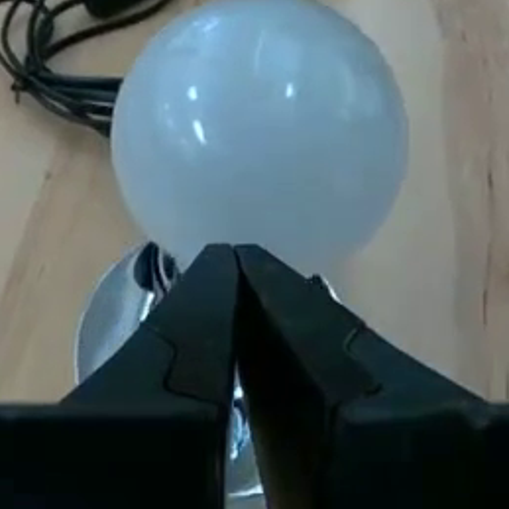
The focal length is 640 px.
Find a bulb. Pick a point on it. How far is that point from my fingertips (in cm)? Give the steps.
Where the fingertips would meet: at (235, 272), depth: about 11.0 cm
Bulb: at (260, 122), depth: about 11.6 cm
Forward = object depth - fingertip depth = 11.6 - 11.0 = 0.6 cm
Right of the fingertips: about 0.5 cm
Down from the fingertips: about -2.6 cm
Distance = sqrt(forward^2 + right^2 + down^2) = sqrt(0.6^2 + 0.5^2 + (-2.6)^2) = 2.7 cm
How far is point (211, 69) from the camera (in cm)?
12.0
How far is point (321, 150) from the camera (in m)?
0.118
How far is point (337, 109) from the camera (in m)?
0.118
